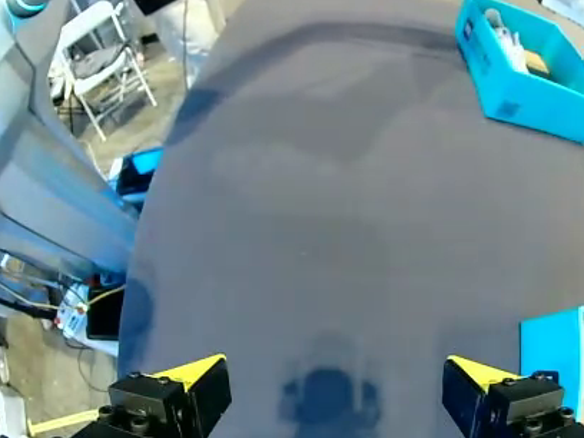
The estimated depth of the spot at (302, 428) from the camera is 33.6 centimeters.
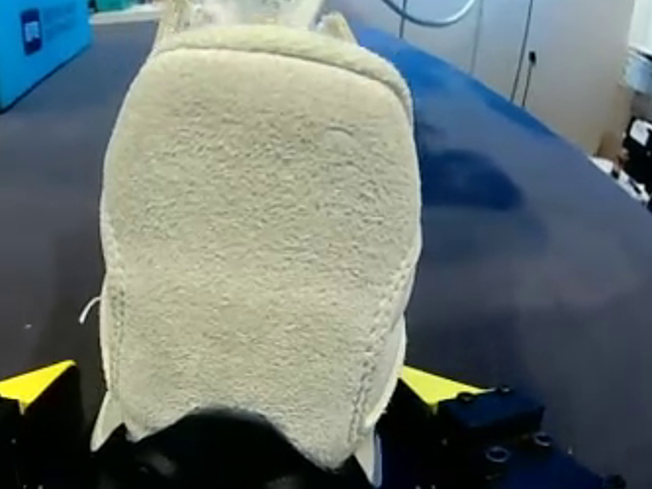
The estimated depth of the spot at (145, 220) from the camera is 5.9 centimeters.
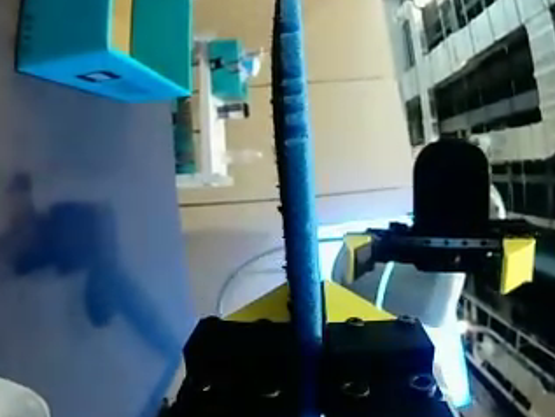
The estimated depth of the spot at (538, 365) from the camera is 410.7 centimeters.
